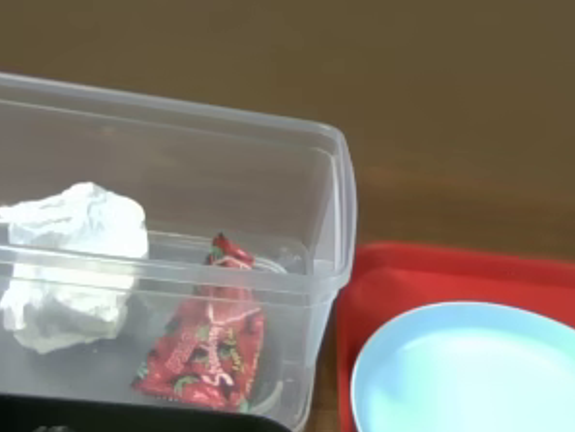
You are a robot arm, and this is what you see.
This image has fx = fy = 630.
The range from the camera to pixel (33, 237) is 36 cm.
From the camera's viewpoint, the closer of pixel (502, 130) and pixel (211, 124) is pixel (211, 124).
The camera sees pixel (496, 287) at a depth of 45 cm.
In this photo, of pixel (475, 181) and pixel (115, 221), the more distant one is pixel (475, 181).
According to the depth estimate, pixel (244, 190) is 43 cm from the camera.
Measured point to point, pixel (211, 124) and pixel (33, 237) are 12 cm apart.
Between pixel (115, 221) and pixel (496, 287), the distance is 27 cm.
